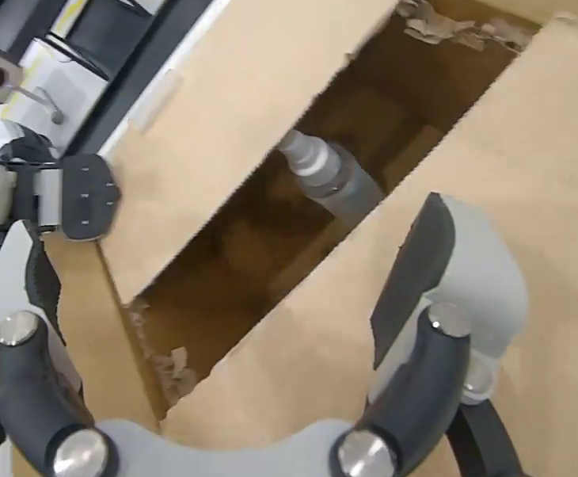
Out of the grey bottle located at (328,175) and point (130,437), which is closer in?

Closer: point (130,437)

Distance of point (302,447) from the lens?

Depth: 67 mm.

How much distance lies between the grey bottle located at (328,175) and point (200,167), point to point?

Around 75 mm, point to point.

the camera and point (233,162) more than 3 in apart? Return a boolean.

true

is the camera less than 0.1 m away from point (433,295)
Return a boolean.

true

